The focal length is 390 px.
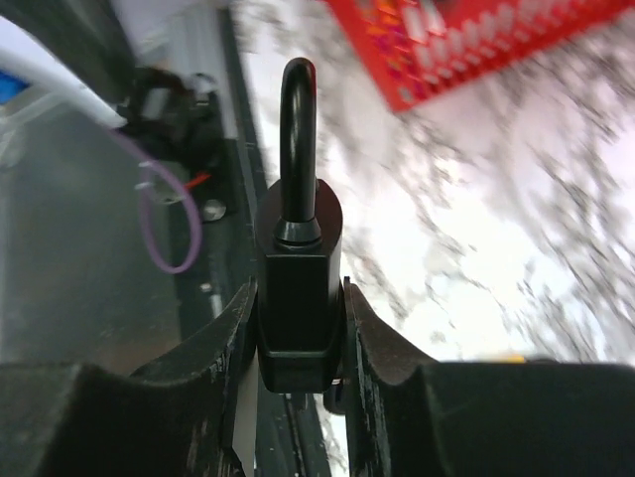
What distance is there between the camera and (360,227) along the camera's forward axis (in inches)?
17.30

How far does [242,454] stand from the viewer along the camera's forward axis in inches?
3.36

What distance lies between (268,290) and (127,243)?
535 mm

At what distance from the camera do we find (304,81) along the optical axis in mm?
91

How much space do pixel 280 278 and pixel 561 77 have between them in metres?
0.433

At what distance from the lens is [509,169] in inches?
15.53

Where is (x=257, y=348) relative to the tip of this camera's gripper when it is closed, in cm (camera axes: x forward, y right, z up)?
(-4.8, -1.0, -0.8)

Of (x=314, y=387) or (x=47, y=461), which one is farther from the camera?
(x=314, y=387)

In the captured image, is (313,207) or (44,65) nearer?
(313,207)

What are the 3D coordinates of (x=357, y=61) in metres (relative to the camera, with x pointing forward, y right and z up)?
(0.496, 0.048, 0.229)

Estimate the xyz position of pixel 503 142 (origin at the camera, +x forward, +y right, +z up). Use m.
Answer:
(0.403, 0.191, 0.102)

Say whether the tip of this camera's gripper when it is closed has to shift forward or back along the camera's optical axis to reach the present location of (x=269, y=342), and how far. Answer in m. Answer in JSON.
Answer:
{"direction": "back", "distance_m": 0.042}

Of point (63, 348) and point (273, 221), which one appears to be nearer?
point (273, 221)

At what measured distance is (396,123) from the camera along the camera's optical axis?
454 mm

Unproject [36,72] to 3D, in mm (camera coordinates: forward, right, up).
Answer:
(353, -260, 154)

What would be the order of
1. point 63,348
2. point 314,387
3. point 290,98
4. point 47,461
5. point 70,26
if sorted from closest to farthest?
point 47,461, point 290,98, point 314,387, point 70,26, point 63,348

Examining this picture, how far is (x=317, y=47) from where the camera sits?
1.724 ft

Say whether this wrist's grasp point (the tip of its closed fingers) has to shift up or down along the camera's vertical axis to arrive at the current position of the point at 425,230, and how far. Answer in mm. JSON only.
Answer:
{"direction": "up", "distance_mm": 31}

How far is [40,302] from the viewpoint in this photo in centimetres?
60.4

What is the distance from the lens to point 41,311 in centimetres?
60.0

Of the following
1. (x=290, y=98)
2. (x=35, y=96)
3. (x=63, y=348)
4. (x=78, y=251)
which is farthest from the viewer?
(x=35, y=96)

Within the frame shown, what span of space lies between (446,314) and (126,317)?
1.376 ft

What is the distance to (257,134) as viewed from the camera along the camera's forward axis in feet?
1.729

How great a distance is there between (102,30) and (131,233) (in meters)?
0.283

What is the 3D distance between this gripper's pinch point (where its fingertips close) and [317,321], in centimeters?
4.4

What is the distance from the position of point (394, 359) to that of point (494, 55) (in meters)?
0.408

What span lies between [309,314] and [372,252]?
328 mm
